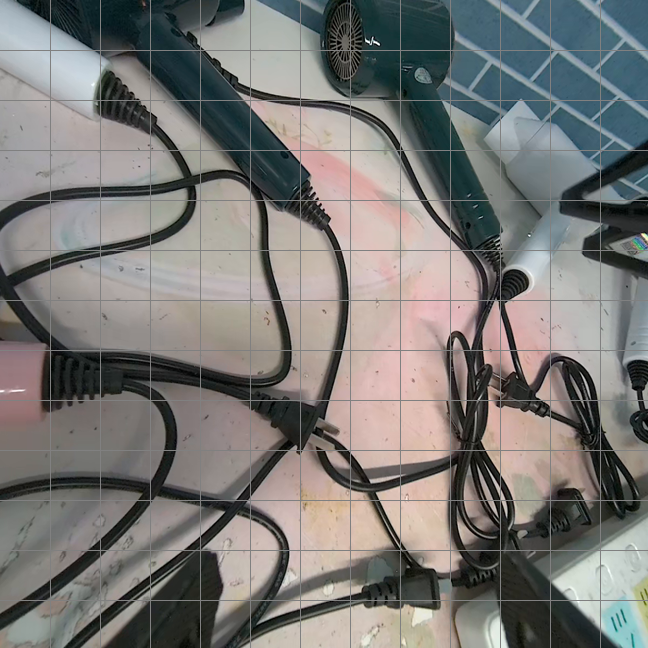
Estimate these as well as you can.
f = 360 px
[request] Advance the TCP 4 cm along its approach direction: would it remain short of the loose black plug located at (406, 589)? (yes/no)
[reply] Yes.
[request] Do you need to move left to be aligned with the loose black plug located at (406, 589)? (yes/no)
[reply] No.
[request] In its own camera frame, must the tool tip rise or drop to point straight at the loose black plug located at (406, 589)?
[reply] Head down to aim at the loose black plug located at (406, 589).
